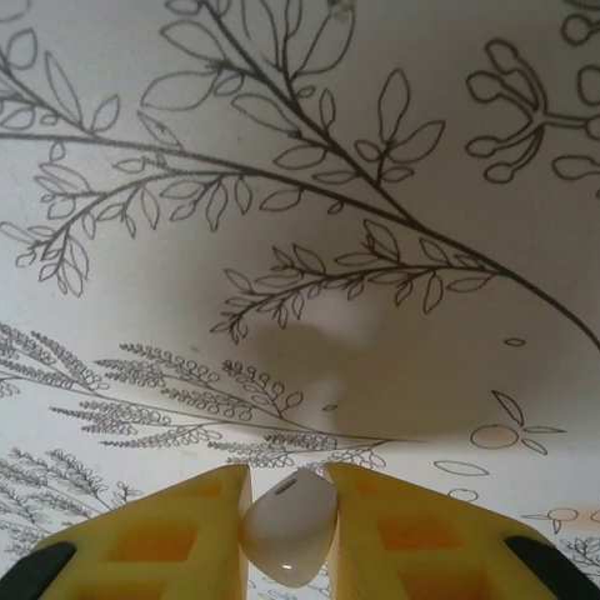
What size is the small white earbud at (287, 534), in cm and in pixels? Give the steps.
True span ≈ 1.7 cm
Endpoints: (263, 571), (324, 479)
Apparent span = √((324 − 263)² + (571 − 479)²) = 110 px
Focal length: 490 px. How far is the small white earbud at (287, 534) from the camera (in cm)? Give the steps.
Distance = focal length × true span / apparent span = 490 × 1.7 / 110 = 7.6 cm
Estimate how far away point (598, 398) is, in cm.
8.1
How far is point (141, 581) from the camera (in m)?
0.058
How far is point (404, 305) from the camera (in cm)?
7.3
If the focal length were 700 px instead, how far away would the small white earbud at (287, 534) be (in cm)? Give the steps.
Distance = focal length × true span / apparent span = 700 × 1.7 / 110 = 10.8 cm
